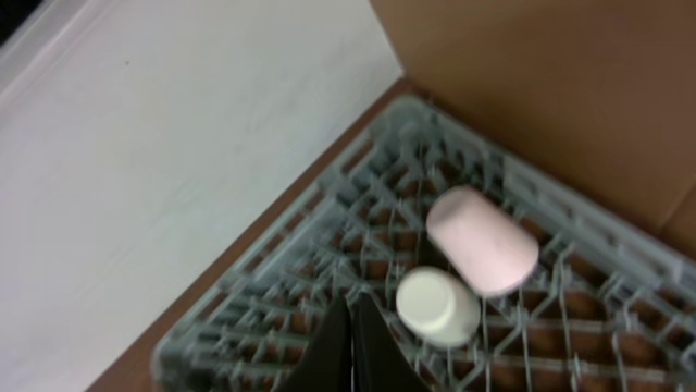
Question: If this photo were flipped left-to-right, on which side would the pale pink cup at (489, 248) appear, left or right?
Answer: left

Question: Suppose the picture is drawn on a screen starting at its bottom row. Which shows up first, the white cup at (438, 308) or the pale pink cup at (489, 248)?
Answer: the white cup

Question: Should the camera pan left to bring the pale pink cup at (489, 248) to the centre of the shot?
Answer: no

